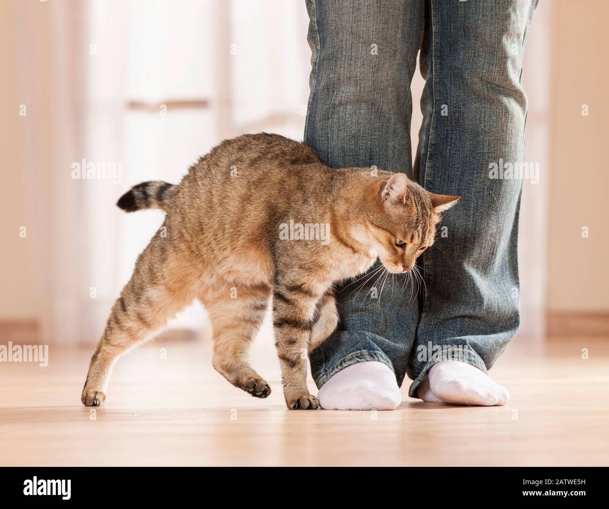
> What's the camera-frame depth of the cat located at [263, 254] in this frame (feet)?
4.2ft.
